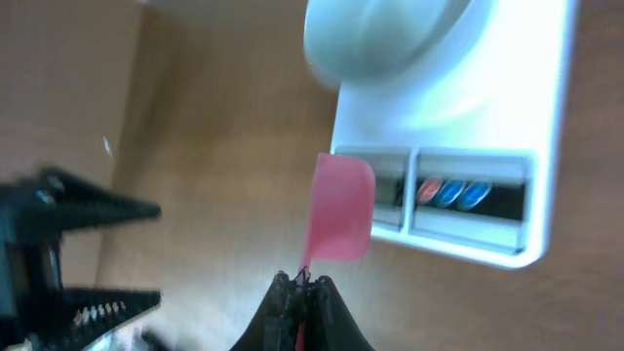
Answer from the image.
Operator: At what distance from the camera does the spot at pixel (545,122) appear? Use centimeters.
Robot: I'd estimate 17.0 centimeters.
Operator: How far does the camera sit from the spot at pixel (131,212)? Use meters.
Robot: Around 0.205 meters.
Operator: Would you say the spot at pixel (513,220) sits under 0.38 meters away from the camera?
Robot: yes
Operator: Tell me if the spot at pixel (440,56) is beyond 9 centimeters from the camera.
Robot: yes
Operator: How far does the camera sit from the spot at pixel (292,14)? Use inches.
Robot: Approximately 15.0 inches.
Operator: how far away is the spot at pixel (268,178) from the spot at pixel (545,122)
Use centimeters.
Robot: 26.3 centimeters
